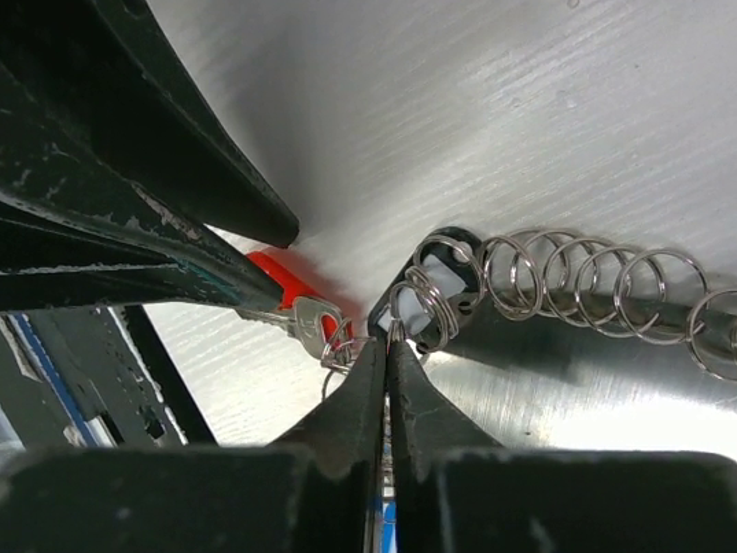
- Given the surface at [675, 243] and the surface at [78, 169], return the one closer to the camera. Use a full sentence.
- Measured from the camera, the closer of the surface at [675, 243] and the surface at [78, 169] is the surface at [78, 169].
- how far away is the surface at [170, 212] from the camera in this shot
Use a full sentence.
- The camera is separated from the surface at [170, 212] by 12.3 cm.
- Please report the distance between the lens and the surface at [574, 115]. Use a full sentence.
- The distance between the lens and the surface at [574, 115] is 12.9 cm.
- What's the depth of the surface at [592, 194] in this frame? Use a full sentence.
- The surface at [592, 194] appears at a camera distance of 13.2 cm.
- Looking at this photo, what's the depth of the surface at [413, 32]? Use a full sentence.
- In camera coordinates, the surface at [413, 32] has a depth of 14.1 cm.
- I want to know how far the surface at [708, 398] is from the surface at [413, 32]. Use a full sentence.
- From the surface at [708, 398] to the surface at [413, 32] it is 12.2 cm.
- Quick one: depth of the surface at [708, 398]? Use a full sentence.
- From the lens, the surface at [708, 398] is about 13.2 cm away.
